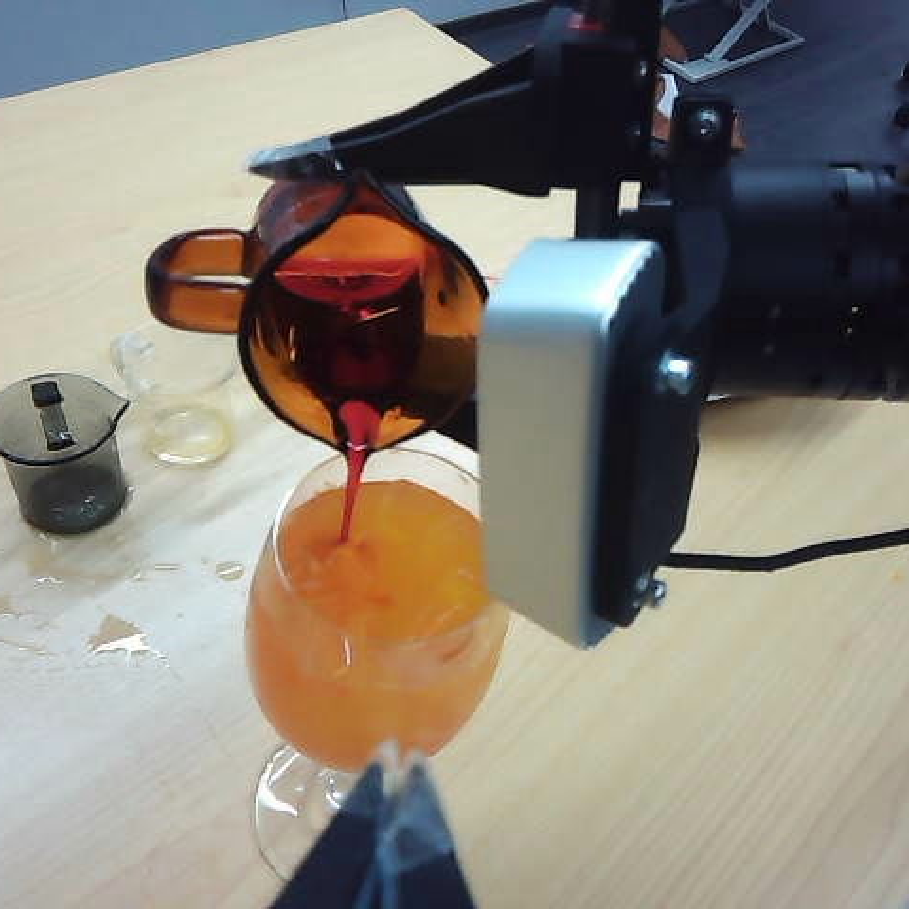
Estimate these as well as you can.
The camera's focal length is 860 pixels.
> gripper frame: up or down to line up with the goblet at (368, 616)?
Down
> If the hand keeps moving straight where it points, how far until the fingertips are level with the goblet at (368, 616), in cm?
Around 11cm
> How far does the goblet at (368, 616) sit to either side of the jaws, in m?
Left by 0.02m
